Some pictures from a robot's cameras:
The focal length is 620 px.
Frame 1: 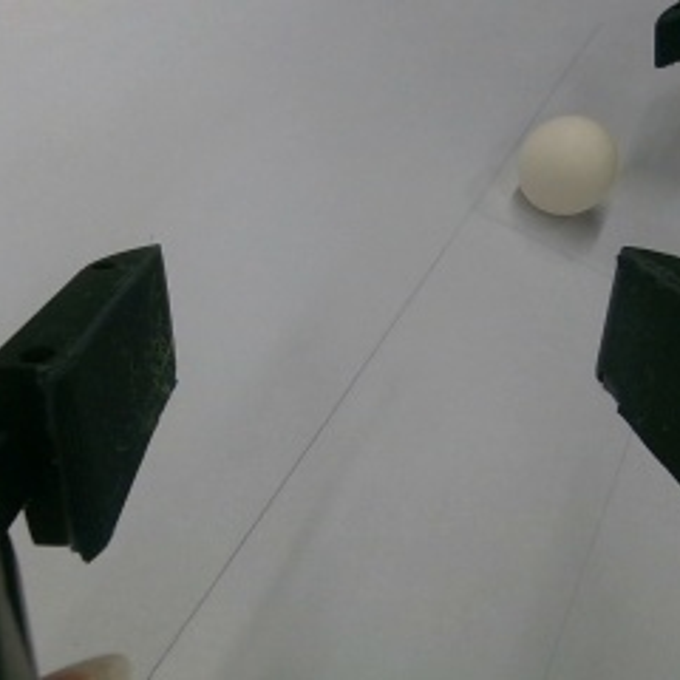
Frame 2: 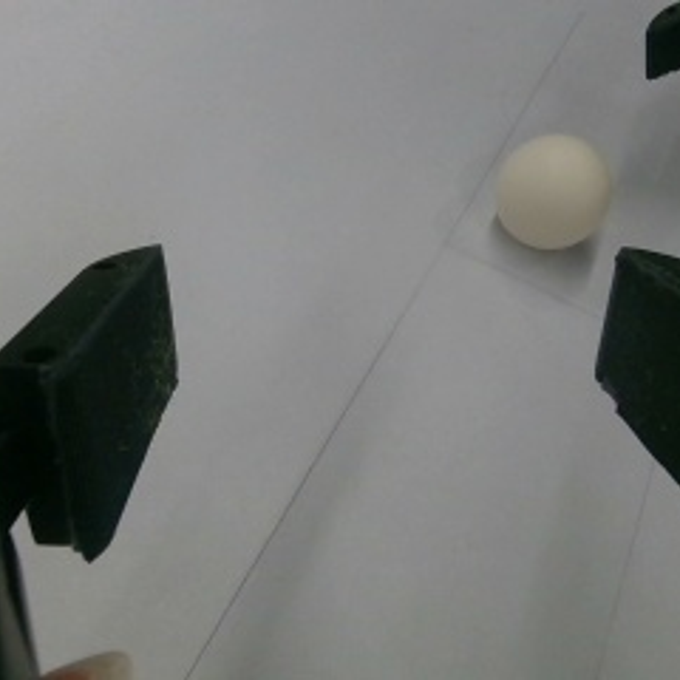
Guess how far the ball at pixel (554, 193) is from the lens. 20.5 centimeters
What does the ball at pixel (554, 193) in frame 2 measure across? 3.9 centimeters
